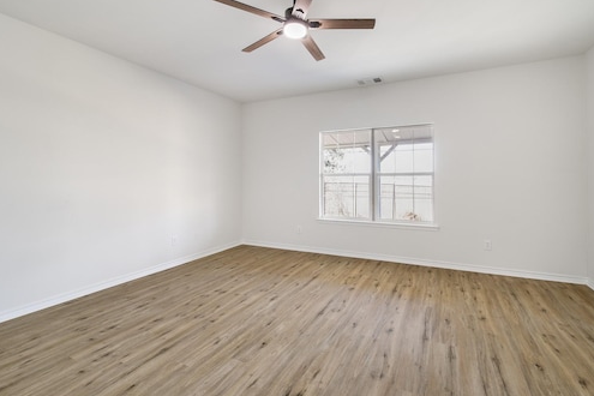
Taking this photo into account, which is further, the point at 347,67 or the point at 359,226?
the point at 359,226

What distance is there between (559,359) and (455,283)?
4.61ft

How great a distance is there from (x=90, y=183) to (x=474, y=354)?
162 inches

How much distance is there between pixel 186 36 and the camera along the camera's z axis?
2.85 m

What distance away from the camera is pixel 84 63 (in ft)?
10.4

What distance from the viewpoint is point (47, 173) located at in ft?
9.77

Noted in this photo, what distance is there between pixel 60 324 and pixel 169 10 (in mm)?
2953

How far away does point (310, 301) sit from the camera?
2910 millimetres

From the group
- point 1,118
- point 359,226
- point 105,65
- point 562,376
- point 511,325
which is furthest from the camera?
point 359,226

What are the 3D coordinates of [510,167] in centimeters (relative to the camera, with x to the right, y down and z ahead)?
(286, -41, 333)

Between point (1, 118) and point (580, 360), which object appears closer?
point (580, 360)

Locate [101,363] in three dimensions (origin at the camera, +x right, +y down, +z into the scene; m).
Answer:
(-1.34, 1.14, 2.10)

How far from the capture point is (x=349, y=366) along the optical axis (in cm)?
190

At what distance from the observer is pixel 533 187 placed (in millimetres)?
3229

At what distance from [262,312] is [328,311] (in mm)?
636

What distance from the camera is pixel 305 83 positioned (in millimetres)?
4130

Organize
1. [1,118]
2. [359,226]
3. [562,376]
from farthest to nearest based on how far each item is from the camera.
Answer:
[359,226]
[1,118]
[562,376]

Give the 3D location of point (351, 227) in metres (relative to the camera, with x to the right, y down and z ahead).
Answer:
(0.94, 0.47, 4.49)

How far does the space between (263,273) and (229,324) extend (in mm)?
1321

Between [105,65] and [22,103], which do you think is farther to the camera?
[105,65]

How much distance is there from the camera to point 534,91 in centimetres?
314

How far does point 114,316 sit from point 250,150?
11.2 feet

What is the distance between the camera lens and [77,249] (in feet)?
10.6
